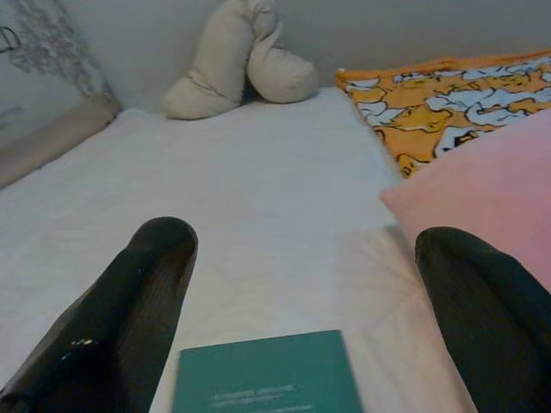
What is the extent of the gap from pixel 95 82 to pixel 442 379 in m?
1.291

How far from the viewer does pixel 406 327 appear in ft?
1.025

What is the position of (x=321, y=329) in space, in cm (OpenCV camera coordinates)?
(3.9, 11.5, 32.6)

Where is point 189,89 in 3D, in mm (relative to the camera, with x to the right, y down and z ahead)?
(-262, -338, 1012)

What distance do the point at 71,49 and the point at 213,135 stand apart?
2.056 feet

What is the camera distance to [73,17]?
1.102 metres

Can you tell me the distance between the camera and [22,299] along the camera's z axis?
0.421 meters

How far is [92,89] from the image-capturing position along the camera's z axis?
1142 mm

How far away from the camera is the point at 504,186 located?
9.47 inches

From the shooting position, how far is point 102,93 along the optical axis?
3.883 feet

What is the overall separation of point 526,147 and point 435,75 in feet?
2.805

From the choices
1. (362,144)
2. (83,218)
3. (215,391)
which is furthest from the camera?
(362,144)

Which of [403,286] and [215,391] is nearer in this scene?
[215,391]

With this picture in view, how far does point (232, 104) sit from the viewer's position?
105.4 cm

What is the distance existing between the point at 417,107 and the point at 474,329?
0.803 meters

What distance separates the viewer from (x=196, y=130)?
0.912 m

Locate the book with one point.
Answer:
(267, 375)

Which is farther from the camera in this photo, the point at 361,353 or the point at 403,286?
the point at 403,286
